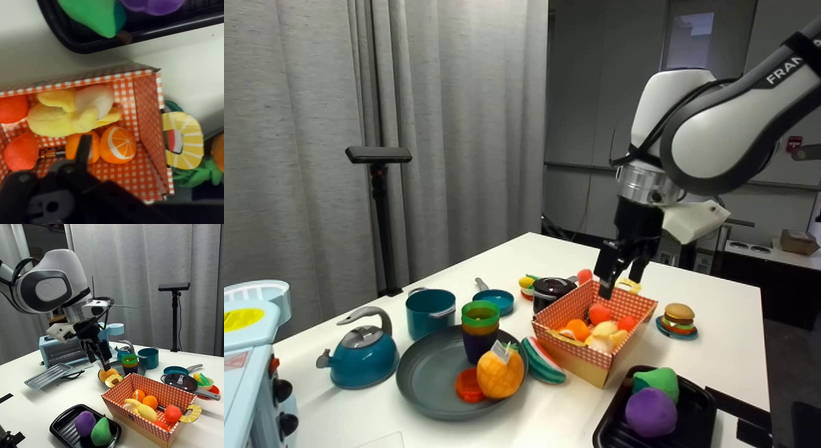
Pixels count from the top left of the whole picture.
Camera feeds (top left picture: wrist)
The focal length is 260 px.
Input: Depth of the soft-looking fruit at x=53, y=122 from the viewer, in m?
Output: 0.344 metres
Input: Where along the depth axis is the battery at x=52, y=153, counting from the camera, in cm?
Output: 41.8 centimetres
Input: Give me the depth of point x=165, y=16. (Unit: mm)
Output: 324 millimetres
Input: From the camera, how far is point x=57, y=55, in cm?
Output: 36.5 centimetres
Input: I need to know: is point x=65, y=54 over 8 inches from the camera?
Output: yes
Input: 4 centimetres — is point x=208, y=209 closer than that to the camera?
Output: no
